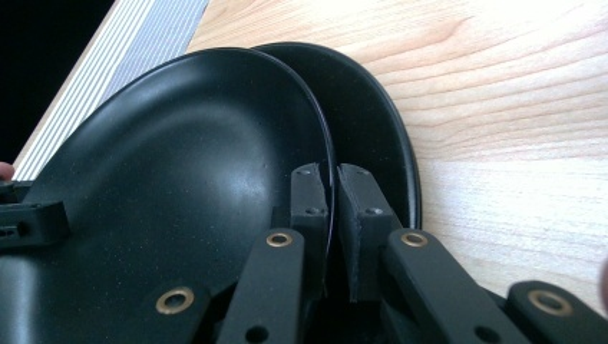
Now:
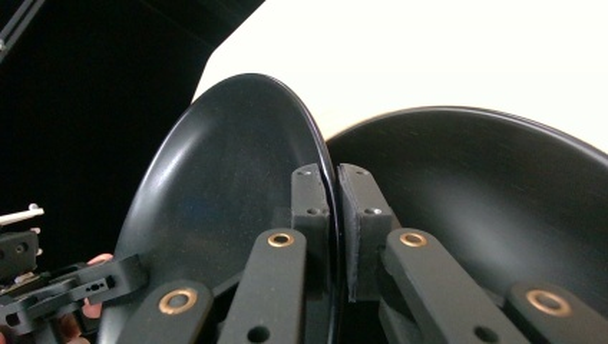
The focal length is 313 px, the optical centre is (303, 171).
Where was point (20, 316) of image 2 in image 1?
out of view
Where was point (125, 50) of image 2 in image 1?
out of view
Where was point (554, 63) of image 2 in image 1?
[397, 34]
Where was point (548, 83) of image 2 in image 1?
[389, 48]
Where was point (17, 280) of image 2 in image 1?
out of view
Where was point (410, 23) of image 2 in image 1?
out of view
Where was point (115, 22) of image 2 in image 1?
out of view
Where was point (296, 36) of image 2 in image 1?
out of view
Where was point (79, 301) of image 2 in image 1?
out of view
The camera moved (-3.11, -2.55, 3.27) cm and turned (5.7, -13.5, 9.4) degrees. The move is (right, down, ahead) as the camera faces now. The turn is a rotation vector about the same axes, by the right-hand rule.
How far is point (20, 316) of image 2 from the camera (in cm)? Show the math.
Match in image 1: out of view, so can't triangulate
Depth by eye ≈ 18.4 cm
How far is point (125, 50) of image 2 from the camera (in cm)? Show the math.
Match in image 1: out of view, so can't triangulate
Depth by eye ≈ 77.2 cm
